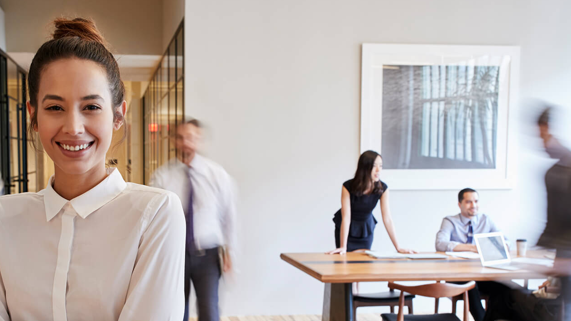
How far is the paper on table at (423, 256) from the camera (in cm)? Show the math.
Opposite edges: (406, 256), (447, 255)
True size ≈ 31.2 cm
Apparent size = √((447 - 406)² + (256 - 255)²) = 41 px
Focal length ≈ 540 px
Depth = focal length · true size / apparent size = 540 · 31.2 / 41 = 410.9 cm
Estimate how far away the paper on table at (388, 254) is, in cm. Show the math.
Opposite edges: (365, 253), (406, 256)
True size ≈ 30.9 cm
Apparent size = √((406 - 365)² + (256 - 253)²) = 41 px
Depth = focal length · true size / apparent size = 540 · 30.9 / 41 = 407.0 cm
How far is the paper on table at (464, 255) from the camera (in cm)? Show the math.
Opposite edges: (446, 254), (479, 254)
True size ≈ 25.1 cm
Apparent size = 479 - 446 = 33 px
Depth = focal length · true size / apparent size = 540 · 25.1 / 33 = 410.7 cm
